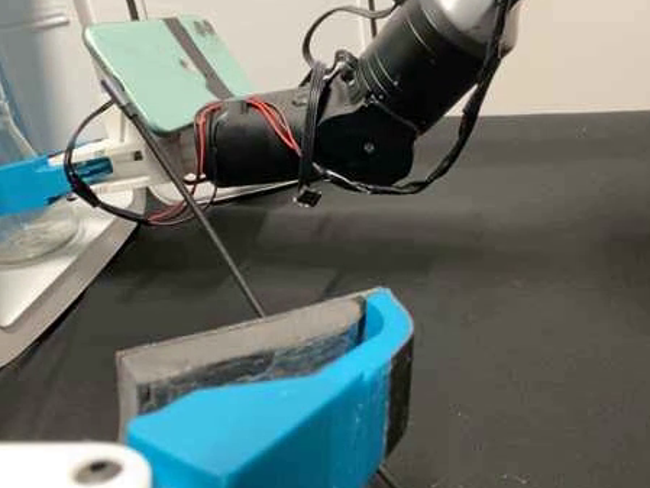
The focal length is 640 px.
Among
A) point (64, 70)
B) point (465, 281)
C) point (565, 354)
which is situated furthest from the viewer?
point (64, 70)

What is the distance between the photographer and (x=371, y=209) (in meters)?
0.552

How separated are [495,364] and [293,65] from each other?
0.340 meters

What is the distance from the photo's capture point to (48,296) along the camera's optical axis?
1.452 ft

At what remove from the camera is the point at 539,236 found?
0.471 m

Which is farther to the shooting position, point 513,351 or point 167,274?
point 167,274

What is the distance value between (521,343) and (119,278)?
0.989ft

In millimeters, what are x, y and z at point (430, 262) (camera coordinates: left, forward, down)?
(-74, 458, 13)

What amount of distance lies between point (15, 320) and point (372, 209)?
0.949 ft

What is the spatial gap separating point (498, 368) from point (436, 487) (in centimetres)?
8.8

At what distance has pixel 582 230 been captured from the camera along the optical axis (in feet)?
1.546

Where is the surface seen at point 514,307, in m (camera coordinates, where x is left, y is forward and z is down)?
(-0.114, 0.398, 0.038)

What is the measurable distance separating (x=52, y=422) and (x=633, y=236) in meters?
0.387

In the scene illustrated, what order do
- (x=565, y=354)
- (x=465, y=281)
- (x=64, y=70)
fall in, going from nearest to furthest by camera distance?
(x=565, y=354), (x=465, y=281), (x=64, y=70)

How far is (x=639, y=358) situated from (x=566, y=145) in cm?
31.6

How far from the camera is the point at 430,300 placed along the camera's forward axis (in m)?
0.416

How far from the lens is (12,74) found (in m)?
0.532

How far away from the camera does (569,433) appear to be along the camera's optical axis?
0.999 ft

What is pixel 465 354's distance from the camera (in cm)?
36.5

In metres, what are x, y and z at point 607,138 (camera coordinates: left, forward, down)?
(-0.261, 0.621, -0.098)

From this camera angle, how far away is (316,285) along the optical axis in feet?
1.479

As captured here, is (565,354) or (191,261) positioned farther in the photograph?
(191,261)
